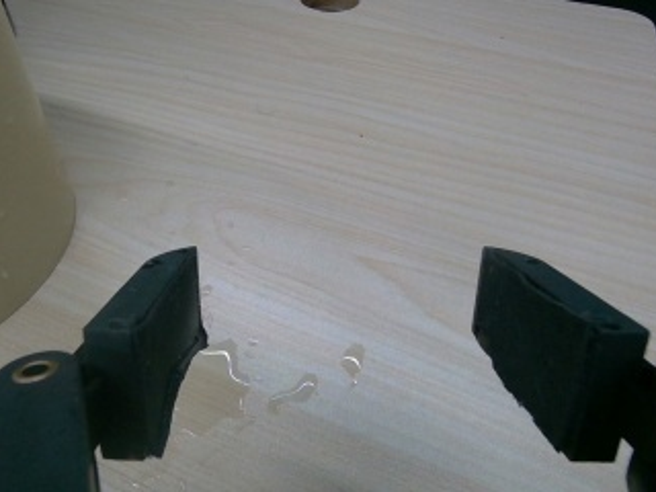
Guess how far the small puddle at pixel <224, 374> is from the lens. No need to be exact. Don't use digits.
=> One hundred fifty-six millimetres.
Is the spot at pixel <247, 165> nearer than 400 millimetres to the camera or not?
=> Yep.
Does the spot at pixel <210, 277> or the spot at pixel <236, 378> sit farther from the camera?
=> The spot at pixel <210, 277>.
I'd like the distance from the camera to the spot at pixel <419, 429>. No need to be exact. Don't use digits.
=> One hundred fifty millimetres.
Quick one: depth of the spot at pixel <128, 447>? No need to be exact. Don't use digits.
=> Sixty-nine millimetres.
